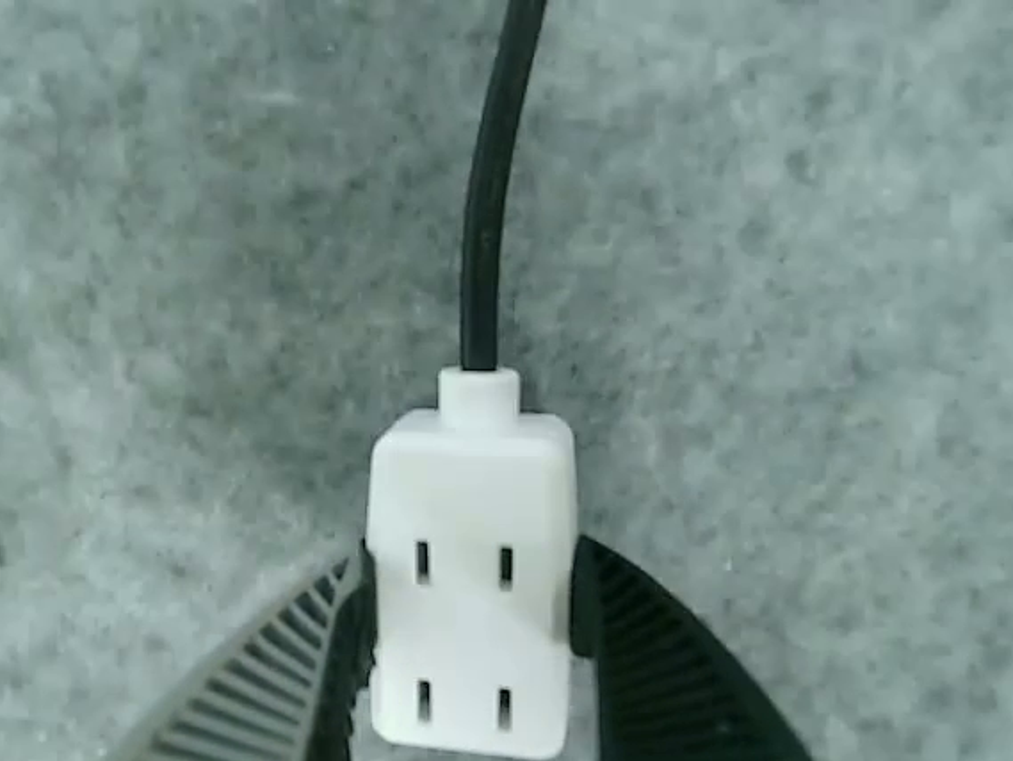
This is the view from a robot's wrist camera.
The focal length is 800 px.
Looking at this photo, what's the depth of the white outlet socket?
The camera is 10.9 cm from the white outlet socket.
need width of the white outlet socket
Roughly 2.8 cm.
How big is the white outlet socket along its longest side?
It's about 5.5 cm long.
